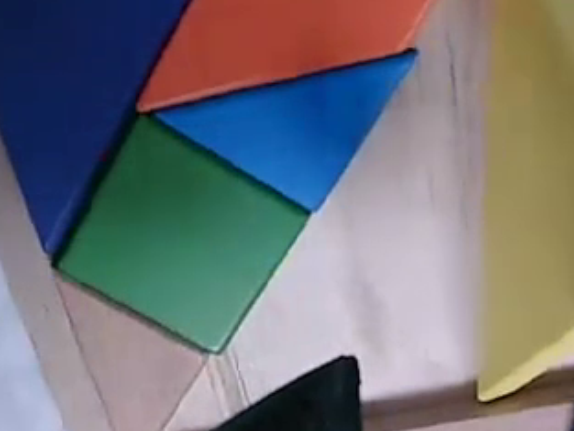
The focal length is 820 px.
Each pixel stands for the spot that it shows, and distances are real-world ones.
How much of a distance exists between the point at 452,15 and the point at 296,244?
5.4 cm

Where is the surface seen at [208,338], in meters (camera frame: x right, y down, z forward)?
(-0.015, 0.024, 0.164)

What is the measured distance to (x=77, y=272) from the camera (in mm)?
161

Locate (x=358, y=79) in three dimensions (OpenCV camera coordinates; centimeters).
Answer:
(1.2, -2.4, 14.4)

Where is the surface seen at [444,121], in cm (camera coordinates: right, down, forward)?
(3.0, -1.8, 15.6)

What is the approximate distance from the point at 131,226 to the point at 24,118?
0.025 metres

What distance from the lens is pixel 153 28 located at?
145 mm

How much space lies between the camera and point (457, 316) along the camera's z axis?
17.0 cm

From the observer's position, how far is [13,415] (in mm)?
190

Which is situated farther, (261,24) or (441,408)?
(441,408)

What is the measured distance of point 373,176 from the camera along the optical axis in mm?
162

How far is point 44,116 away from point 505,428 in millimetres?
109

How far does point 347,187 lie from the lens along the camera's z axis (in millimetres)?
163

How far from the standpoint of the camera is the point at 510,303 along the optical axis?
152mm

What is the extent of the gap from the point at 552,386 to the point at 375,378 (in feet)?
0.126

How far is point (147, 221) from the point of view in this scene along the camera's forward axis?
15.6 cm

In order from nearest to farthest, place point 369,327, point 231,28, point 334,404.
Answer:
point 334,404
point 231,28
point 369,327

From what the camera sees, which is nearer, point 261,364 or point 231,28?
point 231,28

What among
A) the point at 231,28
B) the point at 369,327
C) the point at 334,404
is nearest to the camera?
the point at 334,404

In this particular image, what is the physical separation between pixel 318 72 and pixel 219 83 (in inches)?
0.67

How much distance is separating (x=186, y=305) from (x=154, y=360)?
0.055ft

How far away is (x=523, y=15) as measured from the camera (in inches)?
5.40

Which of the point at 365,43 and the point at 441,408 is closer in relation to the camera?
the point at 365,43
